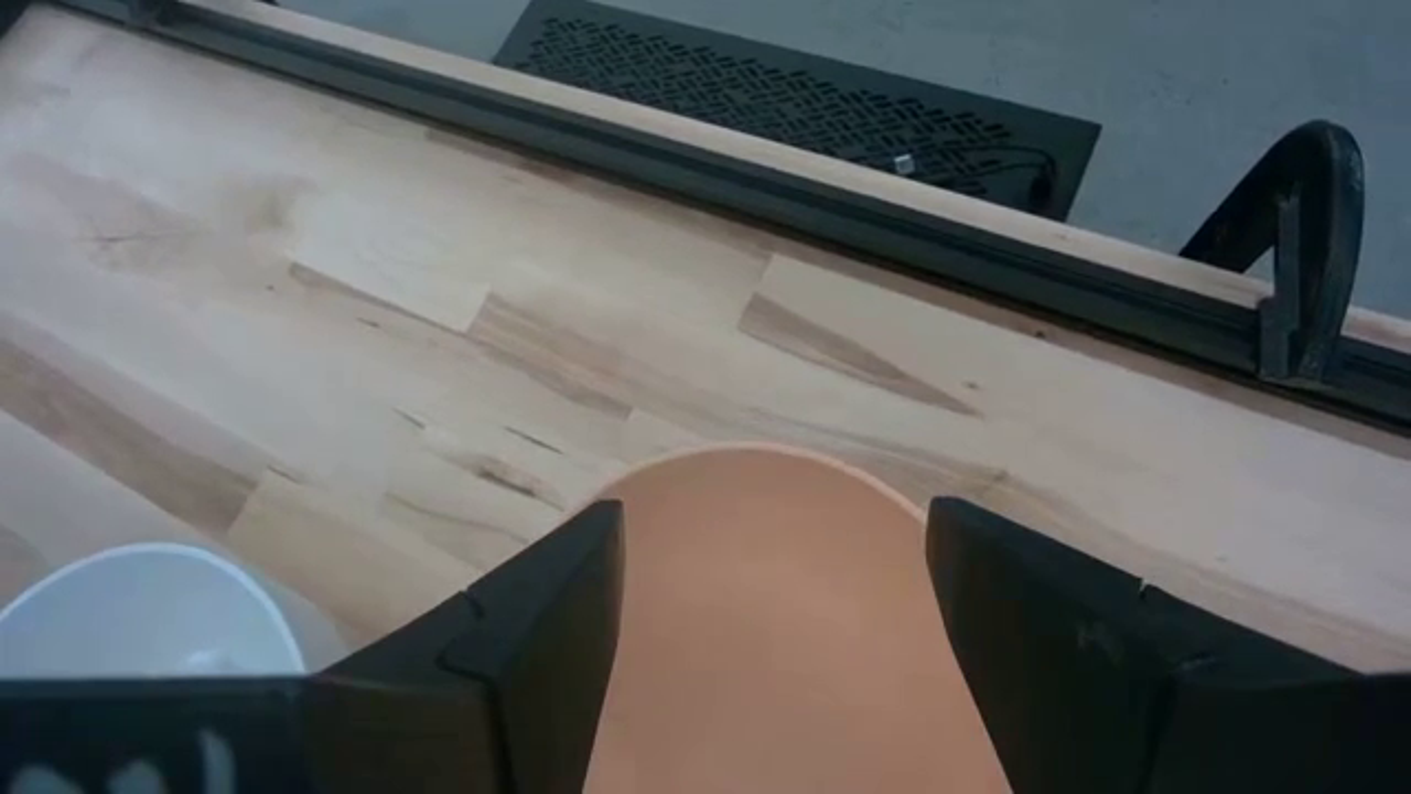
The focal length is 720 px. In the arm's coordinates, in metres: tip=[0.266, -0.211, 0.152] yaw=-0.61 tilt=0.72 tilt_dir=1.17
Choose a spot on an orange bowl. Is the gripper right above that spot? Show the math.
Orange bowl: at (770, 596)
Where the gripper would land: (814, 600)
Error right in the picture ≈ -0.016 m
Error up in the picture ≈ 0.002 m
Picture right, in the arm's axes = (cos(yaw), sin(yaw)) = (cos(-0.61), sin(-0.61)) = (0.820, -0.573)
Picture up, in the arm's axes = (-sin(yaw), cos(yaw)) = (0.573, 0.820)
Move = error right * picture right + error up * picture up = -0.016 * (0.820, -0.573) + 0.002 * (0.573, 0.820) = (-0.012, 0.011) m
New position = tip + move = (0.266, -0.211) + (-0.012, 0.011) = (0.254, -0.200) m
Distance to move = sqrt((-0.012)^2 + 0.011^2) = 0.016 m
Lined up (within 0.02 m)? 0.016 < 0.02, so yes
